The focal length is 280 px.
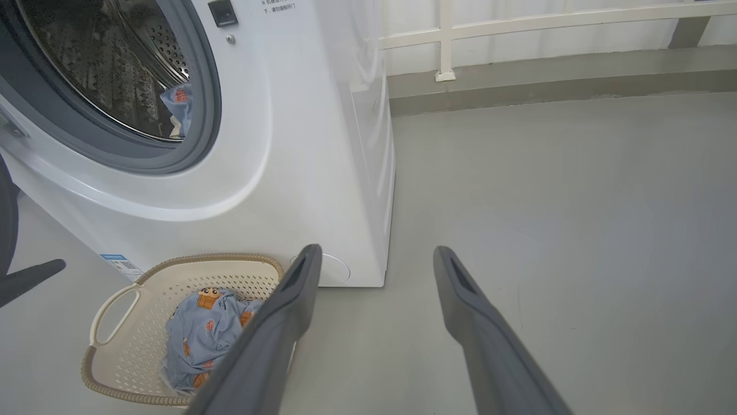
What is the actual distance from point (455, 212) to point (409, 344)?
316 mm

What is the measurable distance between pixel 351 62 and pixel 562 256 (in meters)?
0.502

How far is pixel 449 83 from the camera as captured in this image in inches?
40.00

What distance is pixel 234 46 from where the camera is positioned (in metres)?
0.274

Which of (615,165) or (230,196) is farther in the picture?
(615,165)

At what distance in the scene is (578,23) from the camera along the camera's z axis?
3.029ft

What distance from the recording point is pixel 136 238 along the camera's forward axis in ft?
1.632

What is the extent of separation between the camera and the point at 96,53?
46.7cm

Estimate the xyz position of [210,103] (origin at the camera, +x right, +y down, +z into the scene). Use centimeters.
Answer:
(-18.0, -11.7, 31.9)

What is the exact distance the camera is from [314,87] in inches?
10.88

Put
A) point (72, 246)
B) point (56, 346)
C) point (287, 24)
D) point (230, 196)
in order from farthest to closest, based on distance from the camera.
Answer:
point (72, 246), point (56, 346), point (230, 196), point (287, 24)

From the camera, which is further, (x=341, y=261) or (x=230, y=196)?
(x=341, y=261)

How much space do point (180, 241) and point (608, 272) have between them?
29.47 inches

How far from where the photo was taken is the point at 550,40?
3.377 feet

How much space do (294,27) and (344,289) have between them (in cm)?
44.3

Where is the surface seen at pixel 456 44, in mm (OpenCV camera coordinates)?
(331, -609, 1060)

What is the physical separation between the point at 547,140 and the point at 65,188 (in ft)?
3.460

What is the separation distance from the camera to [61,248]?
2.653 feet

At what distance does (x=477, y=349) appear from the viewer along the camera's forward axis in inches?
2.64

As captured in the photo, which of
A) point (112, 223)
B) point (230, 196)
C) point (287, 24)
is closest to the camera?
point (287, 24)

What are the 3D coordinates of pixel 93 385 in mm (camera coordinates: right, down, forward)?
(-357, 232, 345)

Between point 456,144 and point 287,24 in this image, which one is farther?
point 456,144

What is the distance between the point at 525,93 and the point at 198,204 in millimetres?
1029
